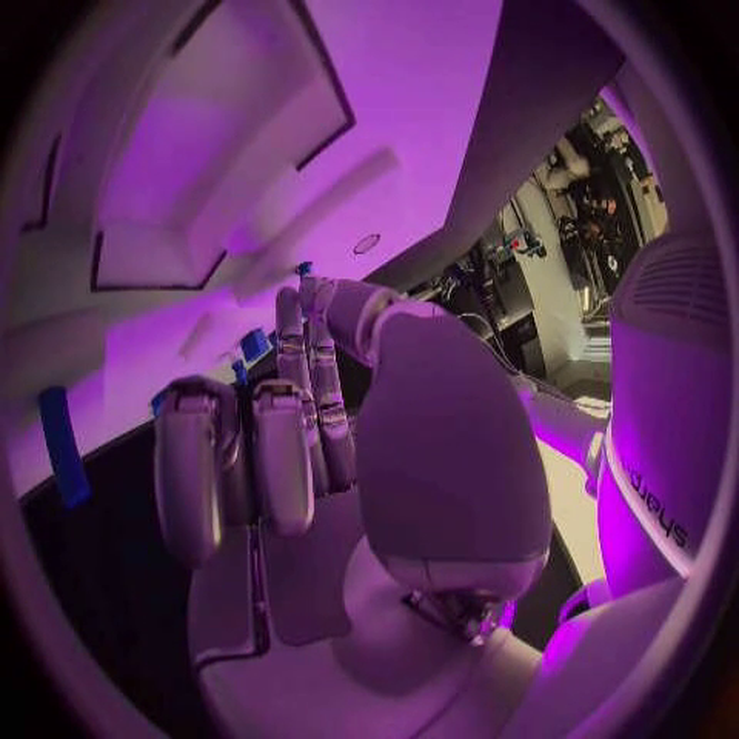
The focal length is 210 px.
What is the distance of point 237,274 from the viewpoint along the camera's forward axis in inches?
3.73

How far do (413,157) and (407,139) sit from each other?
0.051 ft

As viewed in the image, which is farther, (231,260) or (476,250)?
(476,250)

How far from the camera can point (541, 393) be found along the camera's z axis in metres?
0.411

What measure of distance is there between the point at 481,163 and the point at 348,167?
123mm

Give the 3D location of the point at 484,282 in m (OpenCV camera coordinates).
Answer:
(0.371, -0.215, 0.563)

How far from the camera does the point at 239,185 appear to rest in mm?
41

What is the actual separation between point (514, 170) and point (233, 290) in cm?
27.1

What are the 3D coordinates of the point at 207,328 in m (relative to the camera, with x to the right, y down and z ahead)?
(-0.107, -0.022, 0.116)

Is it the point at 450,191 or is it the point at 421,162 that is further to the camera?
the point at 450,191

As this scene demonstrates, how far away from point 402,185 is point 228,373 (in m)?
0.272

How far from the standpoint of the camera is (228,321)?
12.8cm

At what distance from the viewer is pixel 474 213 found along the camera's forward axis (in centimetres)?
22.7

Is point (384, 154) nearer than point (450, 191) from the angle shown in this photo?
Yes

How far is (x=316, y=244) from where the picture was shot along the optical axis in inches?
4.25

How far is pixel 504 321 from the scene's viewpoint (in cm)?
121.0

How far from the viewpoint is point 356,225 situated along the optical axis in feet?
0.377

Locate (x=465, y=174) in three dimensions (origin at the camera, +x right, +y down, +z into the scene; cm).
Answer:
(7.9, -12.2, 12.4)

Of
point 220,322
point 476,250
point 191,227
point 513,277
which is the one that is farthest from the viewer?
point 513,277

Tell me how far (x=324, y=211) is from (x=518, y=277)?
157.4 cm

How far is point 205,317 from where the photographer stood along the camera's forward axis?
0.105m

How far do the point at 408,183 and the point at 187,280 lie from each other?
0.396 ft

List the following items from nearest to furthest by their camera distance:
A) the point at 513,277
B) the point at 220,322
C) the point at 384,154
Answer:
the point at 384,154 < the point at 220,322 < the point at 513,277
